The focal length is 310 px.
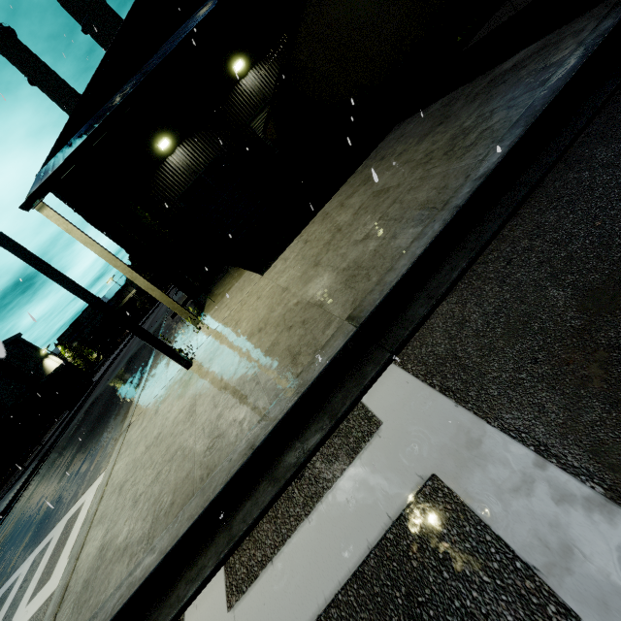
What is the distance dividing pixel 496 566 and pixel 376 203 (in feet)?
16.2

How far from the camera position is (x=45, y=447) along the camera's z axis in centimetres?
2316

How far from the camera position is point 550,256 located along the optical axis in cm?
241

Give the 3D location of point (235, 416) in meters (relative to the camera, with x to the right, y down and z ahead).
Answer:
(-0.94, 1.33, 3.88)

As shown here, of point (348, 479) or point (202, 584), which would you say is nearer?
point (348, 479)

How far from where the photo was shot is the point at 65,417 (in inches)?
1168

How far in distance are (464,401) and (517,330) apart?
64cm

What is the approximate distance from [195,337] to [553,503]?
8924mm

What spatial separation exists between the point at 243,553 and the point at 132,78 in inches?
646

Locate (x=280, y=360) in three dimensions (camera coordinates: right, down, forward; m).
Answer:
(-0.38, 0.64, 4.00)

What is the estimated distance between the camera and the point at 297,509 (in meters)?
2.56

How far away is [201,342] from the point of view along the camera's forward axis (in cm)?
814

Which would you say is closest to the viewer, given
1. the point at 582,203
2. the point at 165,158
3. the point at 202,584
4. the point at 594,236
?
the point at 594,236

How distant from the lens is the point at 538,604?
1309 mm

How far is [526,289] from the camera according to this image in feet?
7.77

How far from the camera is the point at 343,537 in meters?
2.12

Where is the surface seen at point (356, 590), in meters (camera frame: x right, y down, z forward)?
(0.27, 1.66, 1.85)

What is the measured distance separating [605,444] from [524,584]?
0.74 meters

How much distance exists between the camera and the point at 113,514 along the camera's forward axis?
4.67 m

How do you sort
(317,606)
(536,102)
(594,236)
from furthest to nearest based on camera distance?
1. (536,102)
2. (594,236)
3. (317,606)

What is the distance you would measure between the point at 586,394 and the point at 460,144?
13.1 feet

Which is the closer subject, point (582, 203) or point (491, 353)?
point (491, 353)

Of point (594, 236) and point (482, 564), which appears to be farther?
point (594, 236)
